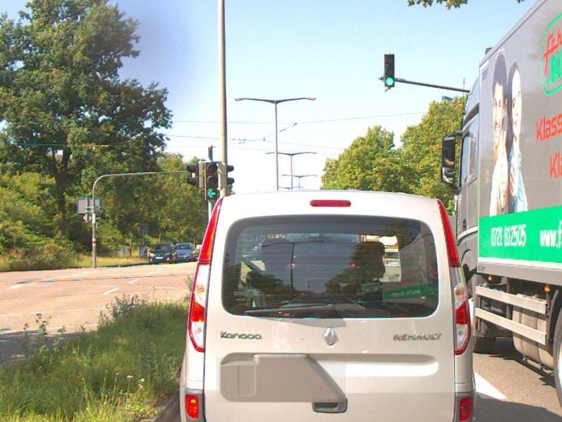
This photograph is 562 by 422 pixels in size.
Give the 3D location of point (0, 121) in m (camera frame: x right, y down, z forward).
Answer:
(-23.01, -6.97, 75.06)

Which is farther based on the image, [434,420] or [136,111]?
[136,111]

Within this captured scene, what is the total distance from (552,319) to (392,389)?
4.15 meters

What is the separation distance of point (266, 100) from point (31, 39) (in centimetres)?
2452

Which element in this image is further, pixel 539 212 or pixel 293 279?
pixel 539 212

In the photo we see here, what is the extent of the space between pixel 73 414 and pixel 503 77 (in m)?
6.37

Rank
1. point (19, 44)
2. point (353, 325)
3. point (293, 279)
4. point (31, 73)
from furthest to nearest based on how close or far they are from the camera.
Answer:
1. point (31, 73)
2. point (19, 44)
3. point (293, 279)
4. point (353, 325)

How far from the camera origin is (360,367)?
494cm

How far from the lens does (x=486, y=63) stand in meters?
11.3

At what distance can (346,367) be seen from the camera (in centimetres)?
495

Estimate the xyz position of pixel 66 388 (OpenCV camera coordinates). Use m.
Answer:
(-1.75, 1.39, 7.42)

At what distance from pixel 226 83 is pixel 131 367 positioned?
15.4 metres

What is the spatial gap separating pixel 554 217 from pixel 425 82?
16.2 metres

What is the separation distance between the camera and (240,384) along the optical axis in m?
4.89

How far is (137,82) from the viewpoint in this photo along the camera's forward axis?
73.5 m

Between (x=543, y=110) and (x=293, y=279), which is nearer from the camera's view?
(x=293, y=279)

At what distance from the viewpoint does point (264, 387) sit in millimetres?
5068

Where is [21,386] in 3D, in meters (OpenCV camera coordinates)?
(-2.12, 1.37, 7.43)

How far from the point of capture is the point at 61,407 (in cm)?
663

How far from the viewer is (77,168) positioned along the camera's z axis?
7371cm

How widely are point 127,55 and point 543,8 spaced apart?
66.3 m

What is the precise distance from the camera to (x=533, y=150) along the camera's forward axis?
8.96 m

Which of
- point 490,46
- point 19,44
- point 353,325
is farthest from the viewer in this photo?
point 19,44
